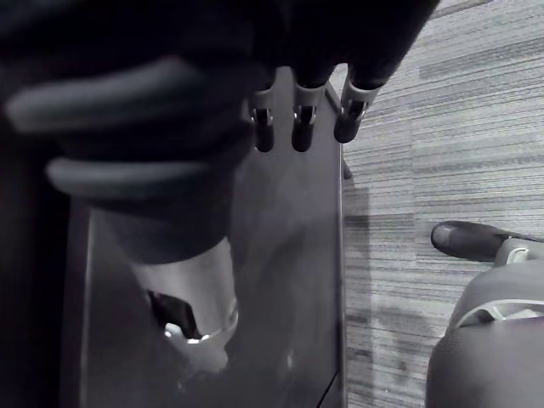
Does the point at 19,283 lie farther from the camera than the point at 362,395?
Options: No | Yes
No
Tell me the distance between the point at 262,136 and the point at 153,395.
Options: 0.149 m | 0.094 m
0.149 m
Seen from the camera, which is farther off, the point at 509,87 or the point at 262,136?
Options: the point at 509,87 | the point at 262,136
the point at 509,87
